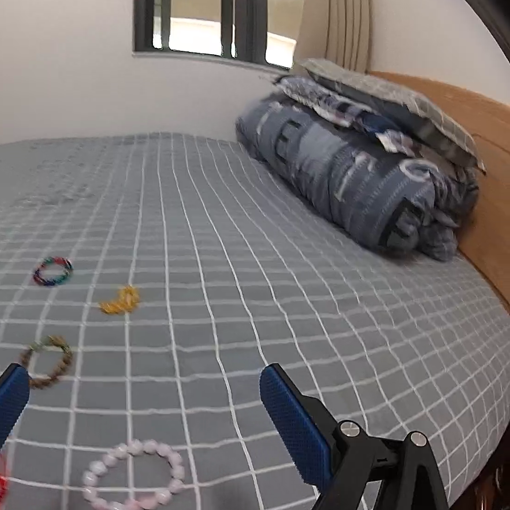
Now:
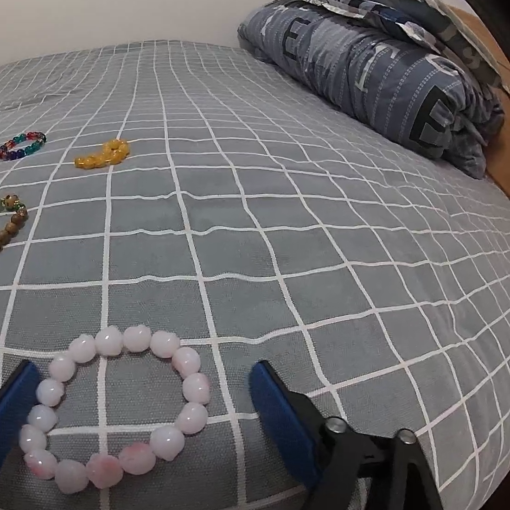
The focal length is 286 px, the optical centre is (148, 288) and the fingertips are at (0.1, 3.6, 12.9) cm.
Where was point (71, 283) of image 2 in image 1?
[108, 410]
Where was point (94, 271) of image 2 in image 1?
[122, 404]
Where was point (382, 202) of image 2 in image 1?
[327, 336]
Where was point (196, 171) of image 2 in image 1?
[187, 327]
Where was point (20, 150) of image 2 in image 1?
[52, 280]
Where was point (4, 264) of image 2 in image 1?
[62, 392]
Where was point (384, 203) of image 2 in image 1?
[329, 337]
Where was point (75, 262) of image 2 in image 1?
[109, 397]
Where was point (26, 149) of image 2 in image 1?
[58, 281]
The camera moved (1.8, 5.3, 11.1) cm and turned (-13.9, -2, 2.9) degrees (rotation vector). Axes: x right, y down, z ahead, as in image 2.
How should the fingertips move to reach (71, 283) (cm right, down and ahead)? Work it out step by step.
In image 1: (108, 410)
Lens distortion: small
Corrected for the turn = (108, 410) rotated by (13.9, 2, -2.9) degrees = (125, 335)
Parallax in x = 125 - 71 = 54 px
Pixels from centre = 125 - 148 = -23 px
Depth = (focal length * move right - pixels from centre * move ahead) / parallax = (286 * 1.8 - (-23) * 11.1) / 54 = (514.8 - (-255.3)) / 54 = 770.1 / 54 = 14.3 cm
Right of the camera = (x - centre x) * depth / focal length = (71 - 148) * 14.3 / 286 = -3.9 cm
Down from the camera = (y - centre y) * depth / focal length = (283 - 288) * 14.3 / 286 = -0.2 cm
Offset = (right, down, depth) - fingertips = (-3.9, -0.2, 14.3) - (0.1, 3.6, 12.9) = (-4.0, -3.8, 1.4) cm
Is that point where the fingertips would close? no
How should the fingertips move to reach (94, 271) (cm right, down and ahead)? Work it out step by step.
In image 1: (122, 404)
Lens distortion: too large to triangulate
Depth ≈ 14.8 cm
Right of the camera = (x - centre x) * depth / focal length = (94 - 148) * 14.8 / 286 = -2.8 cm
Down from the camera = (y - centre y) * depth / focal length = (271 - 288) * 14.8 / 286 = -0.9 cm
Offset = (right, down, depth) - fingertips = (-2.8, -0.9, 14.8) - (0.1, 3.6, 12.9) = (-2.9, -4.5, 1.9) cm
Is that point where the fingertips would close? no
